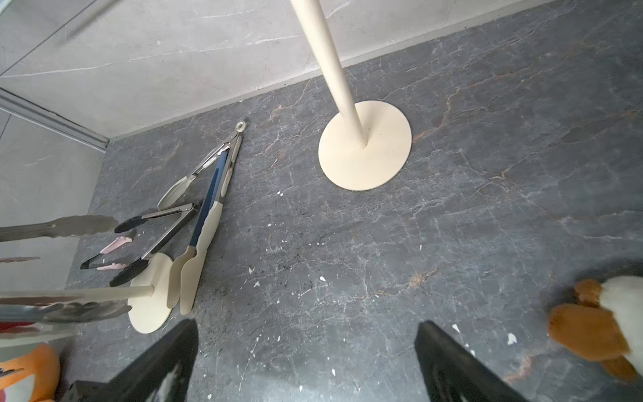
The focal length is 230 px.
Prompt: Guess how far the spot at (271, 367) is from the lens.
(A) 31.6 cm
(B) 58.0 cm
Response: A

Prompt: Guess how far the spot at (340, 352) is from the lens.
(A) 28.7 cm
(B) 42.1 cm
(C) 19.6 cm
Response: A

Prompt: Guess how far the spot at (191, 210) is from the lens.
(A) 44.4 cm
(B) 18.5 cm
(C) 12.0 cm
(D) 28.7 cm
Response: A

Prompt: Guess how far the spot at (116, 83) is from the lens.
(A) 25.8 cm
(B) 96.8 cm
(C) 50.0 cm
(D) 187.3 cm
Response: C

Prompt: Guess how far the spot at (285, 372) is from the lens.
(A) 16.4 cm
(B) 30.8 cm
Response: B

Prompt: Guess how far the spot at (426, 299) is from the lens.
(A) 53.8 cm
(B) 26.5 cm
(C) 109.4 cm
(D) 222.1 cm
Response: B

